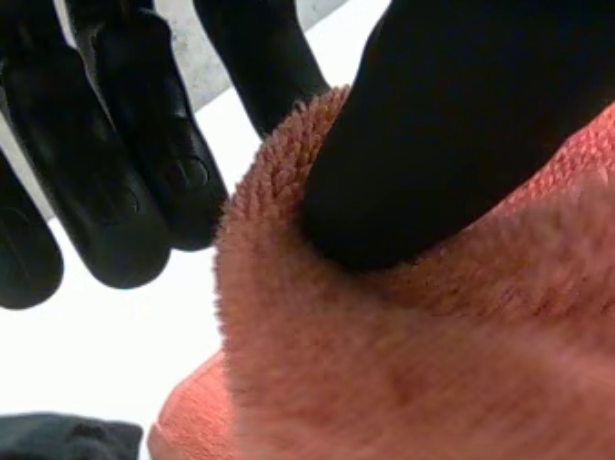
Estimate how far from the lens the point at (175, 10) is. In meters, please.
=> Close to 0.747 meters.
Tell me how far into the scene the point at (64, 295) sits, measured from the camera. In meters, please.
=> The depth is 0.517 meters.
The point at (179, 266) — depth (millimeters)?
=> The depth is 481 millimeters.
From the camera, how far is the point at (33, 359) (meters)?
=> About 0.452 meters.
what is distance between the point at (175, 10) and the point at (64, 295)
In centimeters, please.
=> Close to 36.2 centimeters.
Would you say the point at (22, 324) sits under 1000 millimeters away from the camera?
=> yes
